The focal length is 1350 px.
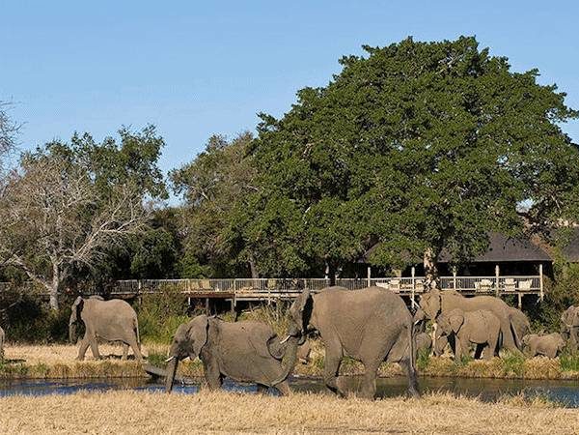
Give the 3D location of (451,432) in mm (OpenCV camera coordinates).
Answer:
(1993, 2647, 16648)

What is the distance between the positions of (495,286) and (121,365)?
76.8 feet

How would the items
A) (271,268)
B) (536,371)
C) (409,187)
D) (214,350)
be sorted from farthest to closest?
1. (271,268)
2. (409,187)
3. (536,371)
4. (214,350)

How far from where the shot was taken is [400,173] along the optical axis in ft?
154

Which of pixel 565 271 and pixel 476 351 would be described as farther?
pixel 565 271

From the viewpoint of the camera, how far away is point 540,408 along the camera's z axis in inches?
790

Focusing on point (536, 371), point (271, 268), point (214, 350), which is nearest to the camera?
point (214, 350)

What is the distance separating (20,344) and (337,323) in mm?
26555

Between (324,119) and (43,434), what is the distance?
114ft

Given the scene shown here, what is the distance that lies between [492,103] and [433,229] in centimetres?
545

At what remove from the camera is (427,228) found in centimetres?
4639

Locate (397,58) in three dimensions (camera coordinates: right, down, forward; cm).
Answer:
(404, -596, 5067)

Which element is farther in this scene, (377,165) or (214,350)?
(377,165)

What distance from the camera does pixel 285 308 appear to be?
170 feet

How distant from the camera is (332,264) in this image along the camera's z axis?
2285 inches

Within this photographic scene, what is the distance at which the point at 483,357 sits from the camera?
128 ft

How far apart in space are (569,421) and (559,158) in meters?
30.5

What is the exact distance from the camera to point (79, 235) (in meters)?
58.4

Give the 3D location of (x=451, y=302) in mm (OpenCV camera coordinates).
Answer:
(5168, 2699, 43175)

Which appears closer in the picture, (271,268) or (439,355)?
(439,355)

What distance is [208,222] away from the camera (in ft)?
220

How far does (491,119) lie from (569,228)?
190 inches

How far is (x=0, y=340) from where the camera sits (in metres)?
35.9
